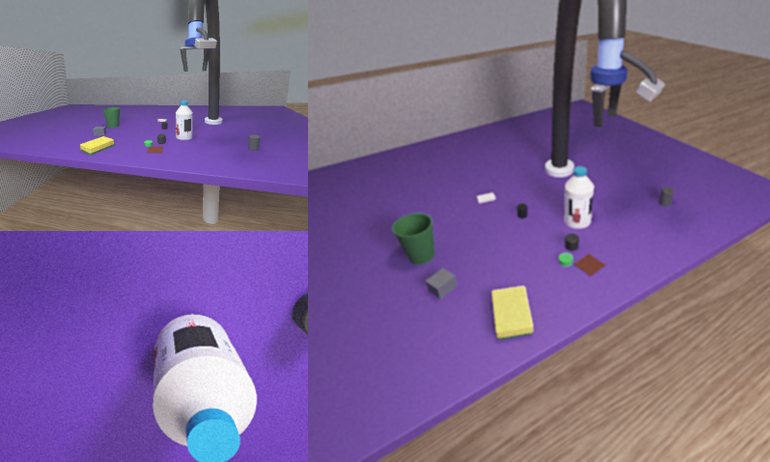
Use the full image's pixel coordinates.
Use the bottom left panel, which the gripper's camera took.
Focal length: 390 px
Checking: how far is the spot at pixel x=192, y=348 from the spot at pixel x=124, y=329 in mm? Roughly is fine. Write numbers in words.
One hundred three millimetres.
Checking: how far is the spot at pixel x=60, y=236 from the bottle seen at x=201, y=388 in mm? Roughly is fine. Write numbers in words.
One hundred seventy-nine millimetres.
Checking: how far is the spot at pixel x=267, y=327 from the spot at pixel x=50, y=461 in mm? Roughly is fine. Write numbers in words.
Two hundred fifty-three millimetres.
